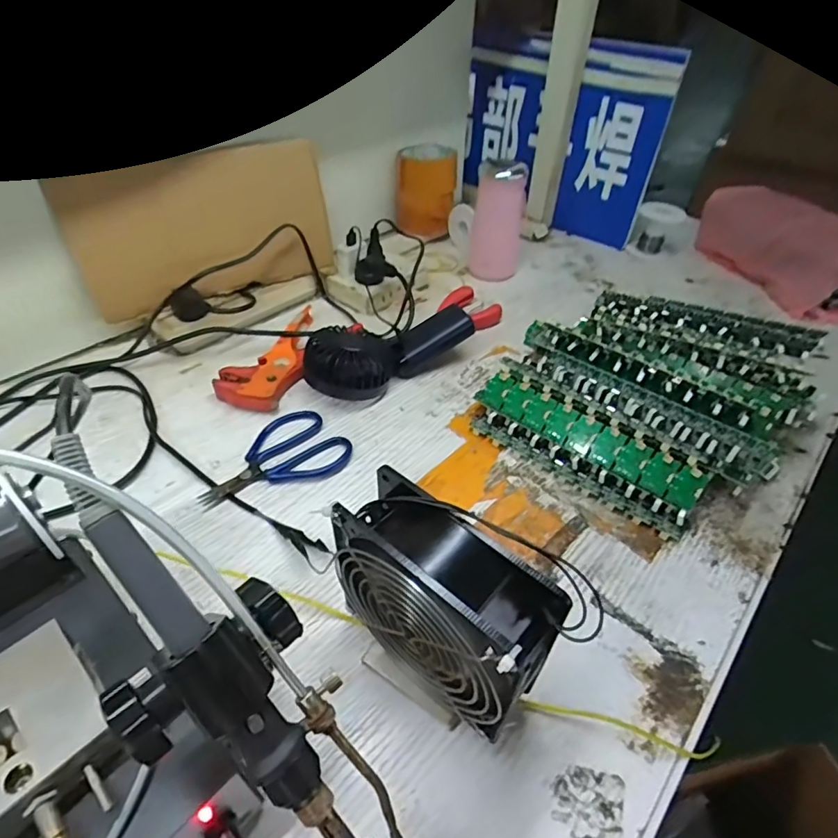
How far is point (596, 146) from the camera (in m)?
0.74
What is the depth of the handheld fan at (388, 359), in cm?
53.0
